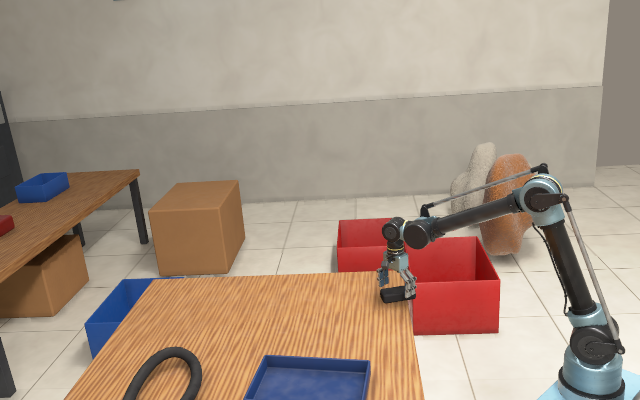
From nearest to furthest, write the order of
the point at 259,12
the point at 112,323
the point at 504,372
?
the point at 504,372 → the point at 112,323 → the point at 259,12

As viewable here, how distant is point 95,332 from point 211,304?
1.302m

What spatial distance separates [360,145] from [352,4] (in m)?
1.346

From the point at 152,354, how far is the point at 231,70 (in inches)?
157.58

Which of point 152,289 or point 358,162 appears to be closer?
point 152,289

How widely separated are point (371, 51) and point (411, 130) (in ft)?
2.837

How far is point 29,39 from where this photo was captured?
5.486 meters

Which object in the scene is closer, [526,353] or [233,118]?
[526,353]

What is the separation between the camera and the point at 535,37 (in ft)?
17.013

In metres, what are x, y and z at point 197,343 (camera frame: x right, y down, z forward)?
(-0.430, 0.503, 1.945)

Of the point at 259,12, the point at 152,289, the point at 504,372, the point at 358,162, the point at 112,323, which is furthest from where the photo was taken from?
the point at 358,162

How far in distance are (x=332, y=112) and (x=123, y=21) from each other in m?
2.206

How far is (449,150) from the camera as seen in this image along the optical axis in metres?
5.556

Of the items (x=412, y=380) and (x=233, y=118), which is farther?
(x=233, y=118)

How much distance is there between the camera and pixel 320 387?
65.36 inches

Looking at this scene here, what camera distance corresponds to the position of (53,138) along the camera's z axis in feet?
18.949

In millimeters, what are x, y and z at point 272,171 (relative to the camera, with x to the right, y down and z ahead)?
(-492, -295, 5744)

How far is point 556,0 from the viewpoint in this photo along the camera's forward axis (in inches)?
199.61

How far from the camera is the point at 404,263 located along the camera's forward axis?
2.054 m

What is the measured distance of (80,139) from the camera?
576.1cm

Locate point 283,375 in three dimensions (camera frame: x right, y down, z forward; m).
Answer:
(-0.114, 0.547, 1.728)

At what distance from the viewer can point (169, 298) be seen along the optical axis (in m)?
2.277

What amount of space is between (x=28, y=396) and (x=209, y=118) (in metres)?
3.234
